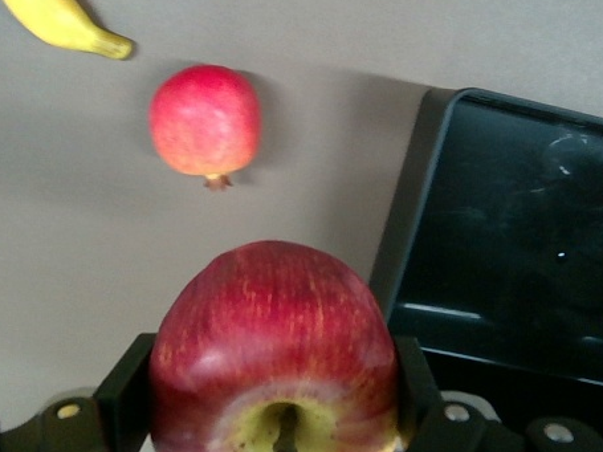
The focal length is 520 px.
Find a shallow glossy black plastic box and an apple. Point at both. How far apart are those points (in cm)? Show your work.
Shallow glossy black plastic box: pixel (553, 259), depth ≈ 42.9 cm
Apple: pixel (273, 373), depth ≈ 12.2 cm
Gap in the image plane ≈ 21.4 cm
Depth gap = 42.9 - 12.2 = 30.7 cm
Total distance = √(gap in the image plane² + depth gap²) = √(21.4² + 30.7²) = 37.4 cm
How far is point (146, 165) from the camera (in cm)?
40.9
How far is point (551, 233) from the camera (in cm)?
42.2
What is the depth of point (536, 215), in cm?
41.8
